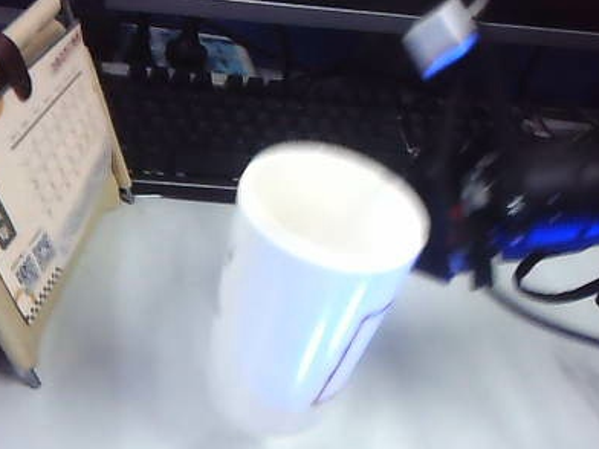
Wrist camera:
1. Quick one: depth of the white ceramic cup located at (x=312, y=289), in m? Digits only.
0.267
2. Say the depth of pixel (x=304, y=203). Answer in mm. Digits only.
315
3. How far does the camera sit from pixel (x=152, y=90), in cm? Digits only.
59.9
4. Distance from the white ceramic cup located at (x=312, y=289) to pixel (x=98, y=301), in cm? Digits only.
23.5
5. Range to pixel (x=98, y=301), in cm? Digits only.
45.6
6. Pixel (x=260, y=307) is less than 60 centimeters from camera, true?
yes
